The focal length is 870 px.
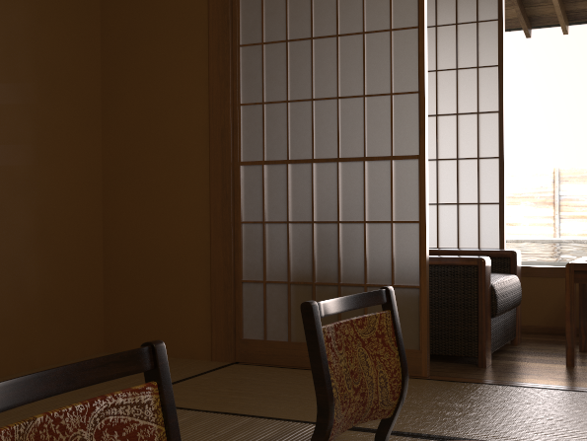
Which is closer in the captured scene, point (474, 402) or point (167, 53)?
point (474, 402)

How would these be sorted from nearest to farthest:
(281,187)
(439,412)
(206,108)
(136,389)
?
(136,389)
(439,412)
(206,108)
(281,187)

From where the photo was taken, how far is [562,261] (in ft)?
22.4

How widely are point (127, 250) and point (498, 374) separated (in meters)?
2.00

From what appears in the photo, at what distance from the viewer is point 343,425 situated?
2220 mm

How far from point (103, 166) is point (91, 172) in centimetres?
10

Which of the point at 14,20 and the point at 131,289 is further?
the point at 131,289

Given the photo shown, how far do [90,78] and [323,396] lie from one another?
3.05 m

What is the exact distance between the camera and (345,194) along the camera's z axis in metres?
7.77

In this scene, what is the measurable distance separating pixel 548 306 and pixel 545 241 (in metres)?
5.52

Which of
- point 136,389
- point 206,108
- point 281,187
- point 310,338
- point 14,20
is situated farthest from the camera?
point 281,187

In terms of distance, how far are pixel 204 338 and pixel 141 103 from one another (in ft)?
4.20

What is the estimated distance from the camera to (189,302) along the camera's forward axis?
14.7 feet

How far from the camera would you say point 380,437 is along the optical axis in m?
2.48

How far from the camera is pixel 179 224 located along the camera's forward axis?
4512 millimetres

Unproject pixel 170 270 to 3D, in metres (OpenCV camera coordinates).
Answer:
(-0.64, 0.26, 4.54)

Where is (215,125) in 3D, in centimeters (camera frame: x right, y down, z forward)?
(-39, -48, 440)

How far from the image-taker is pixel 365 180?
4091mm

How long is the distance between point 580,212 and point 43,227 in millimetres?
8371

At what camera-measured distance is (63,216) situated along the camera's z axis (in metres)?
4.44

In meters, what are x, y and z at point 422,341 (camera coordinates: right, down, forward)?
(0.58, 0.55, 3.98)

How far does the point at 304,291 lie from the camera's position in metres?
7.38

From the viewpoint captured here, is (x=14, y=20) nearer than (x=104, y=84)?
Yes
